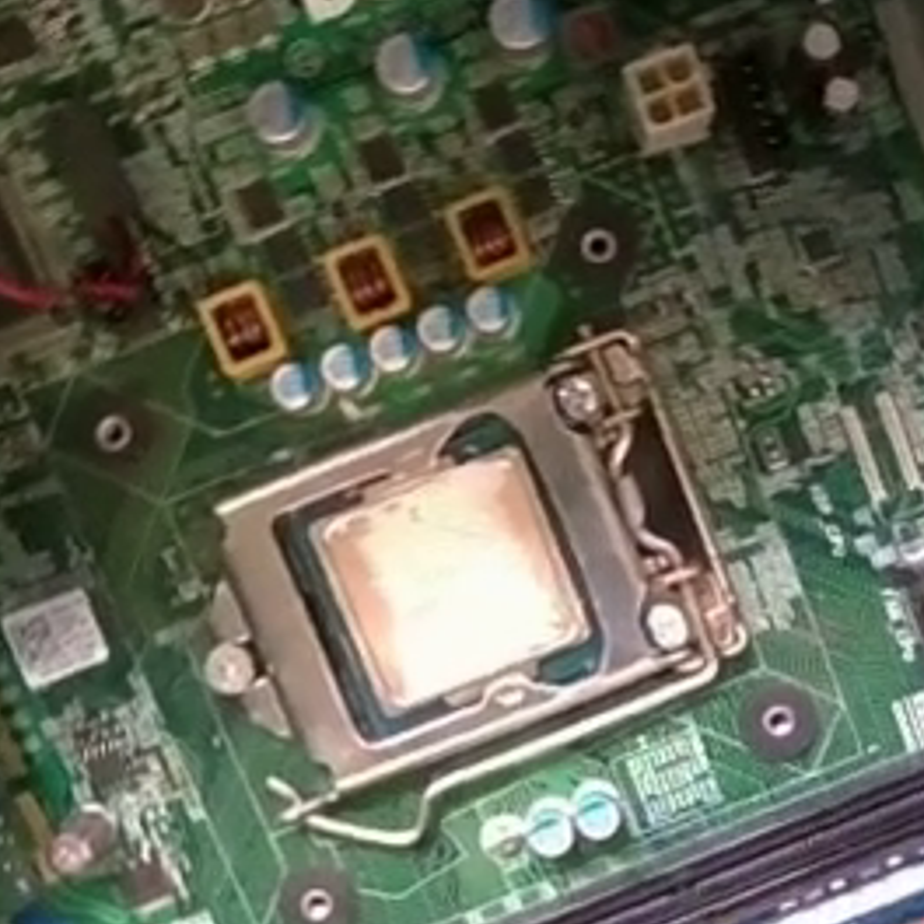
For horizontal centring in the image, the motherboard seen at 288,537 has to move to the right.
For the CPU socket to get to the motherboard seen at 288,537, it must be dragged across the image to the left.
